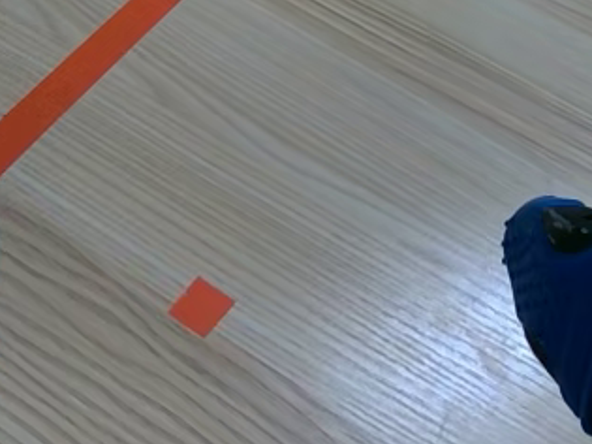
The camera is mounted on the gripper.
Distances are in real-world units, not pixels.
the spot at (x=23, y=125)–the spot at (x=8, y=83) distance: 2.5 cm
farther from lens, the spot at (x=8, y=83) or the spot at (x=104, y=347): the spot at (x=8, y=83)
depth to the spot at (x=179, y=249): 31.6 cm
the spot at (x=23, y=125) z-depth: 33.6 cm
